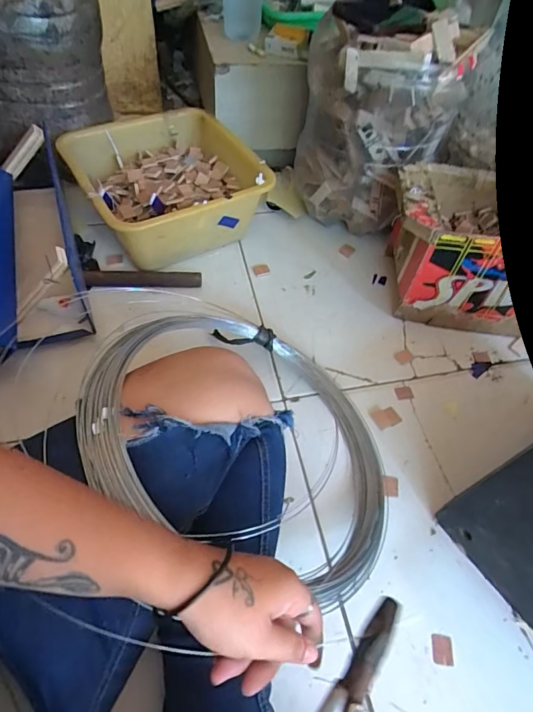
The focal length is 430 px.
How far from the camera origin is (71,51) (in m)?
0.619

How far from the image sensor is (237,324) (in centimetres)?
54.4

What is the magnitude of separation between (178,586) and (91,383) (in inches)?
8.49

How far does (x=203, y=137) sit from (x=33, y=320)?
44.3 cm

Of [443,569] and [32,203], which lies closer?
[443,569]

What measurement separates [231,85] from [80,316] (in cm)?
48.7

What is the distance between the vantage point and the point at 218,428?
14.62 inches

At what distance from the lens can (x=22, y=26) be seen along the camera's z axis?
572 millimetres

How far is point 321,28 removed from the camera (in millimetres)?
622

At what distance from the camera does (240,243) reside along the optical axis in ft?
2.478

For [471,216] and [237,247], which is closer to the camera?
[471,216]

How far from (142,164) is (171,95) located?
1.344 feet

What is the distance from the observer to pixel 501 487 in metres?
0.393

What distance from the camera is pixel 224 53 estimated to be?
735 mm

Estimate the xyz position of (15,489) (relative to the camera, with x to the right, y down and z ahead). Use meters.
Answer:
(-0.148, 0.079, 0.254)

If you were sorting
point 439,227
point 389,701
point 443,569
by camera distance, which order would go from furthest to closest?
point 439,227, point 443,569, point 389,701

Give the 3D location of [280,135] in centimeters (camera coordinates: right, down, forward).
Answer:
(2.7, -44.1, 85.3)

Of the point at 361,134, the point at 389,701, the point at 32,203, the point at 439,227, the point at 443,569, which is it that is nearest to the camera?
the point at 389,701

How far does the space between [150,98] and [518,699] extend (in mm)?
1152

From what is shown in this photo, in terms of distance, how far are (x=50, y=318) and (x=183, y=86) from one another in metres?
0.739

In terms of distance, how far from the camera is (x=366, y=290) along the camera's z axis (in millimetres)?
711

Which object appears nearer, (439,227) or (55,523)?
(55,523)

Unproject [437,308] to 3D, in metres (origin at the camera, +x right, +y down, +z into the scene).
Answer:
(0.254, -0.071, 0.635)
